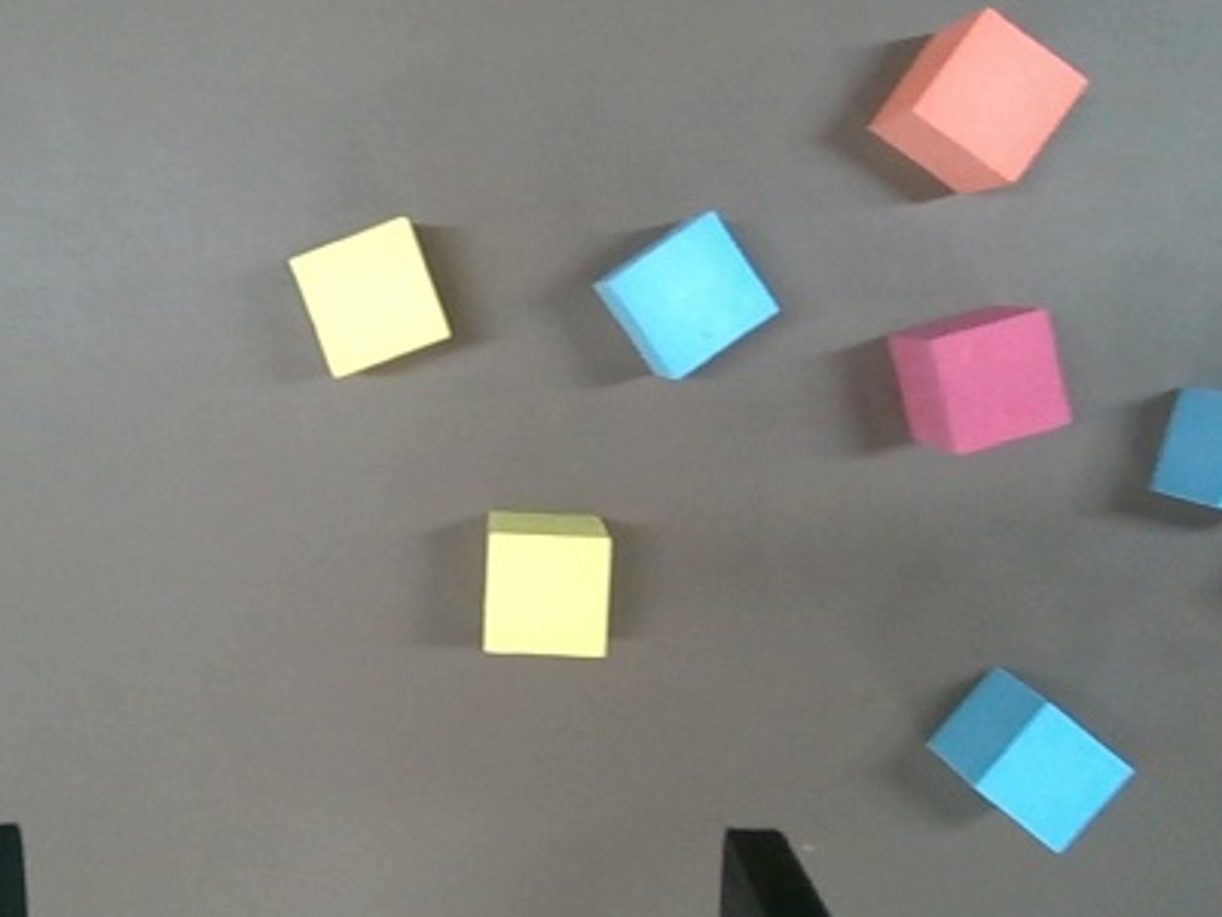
If the image is read out row by row starting from the top, is the light blue foam cube at (1037, 765) reached before the red foam cube at (982, 99)?

No

Reading the photo row by row from the top, which of the pink block at (982, 383) or the red foam cube at (982, 99) would you reach first?

The red foam cube

